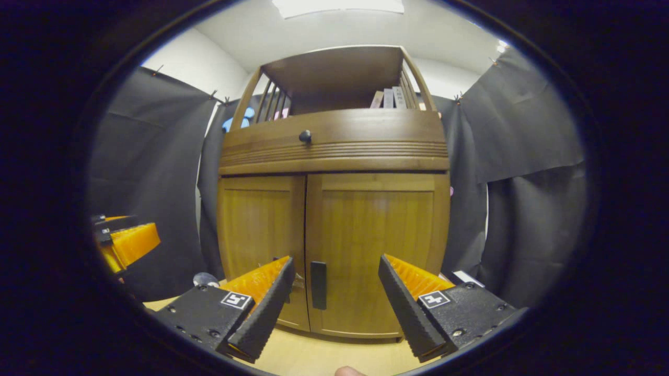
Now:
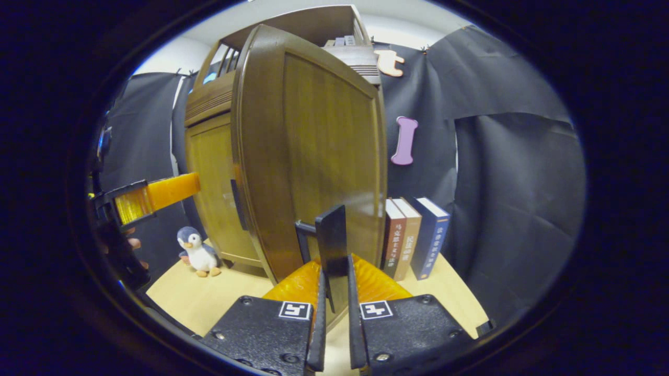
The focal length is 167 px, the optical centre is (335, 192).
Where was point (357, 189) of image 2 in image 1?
hidden
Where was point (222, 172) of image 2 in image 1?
[261, 242]
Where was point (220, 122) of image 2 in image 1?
[264, 184]
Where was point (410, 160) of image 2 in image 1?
hidden
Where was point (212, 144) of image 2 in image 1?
[251, 208]
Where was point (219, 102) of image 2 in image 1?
[263, 157]
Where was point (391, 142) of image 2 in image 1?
hidden
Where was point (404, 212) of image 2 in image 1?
hidden
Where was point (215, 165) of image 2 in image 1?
[253, 233]
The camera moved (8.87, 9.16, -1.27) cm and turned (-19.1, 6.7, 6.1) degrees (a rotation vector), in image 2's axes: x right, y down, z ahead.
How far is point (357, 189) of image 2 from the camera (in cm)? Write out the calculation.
Same point in image 1: hidden, so can't triangulate
Estimated depth ≈ 25.6 cm
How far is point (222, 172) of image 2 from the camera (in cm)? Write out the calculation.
Same point in image 1: (261, 242)
Lens distortion: too large to triangulate
Estimated depth ≈ 35.3 cm
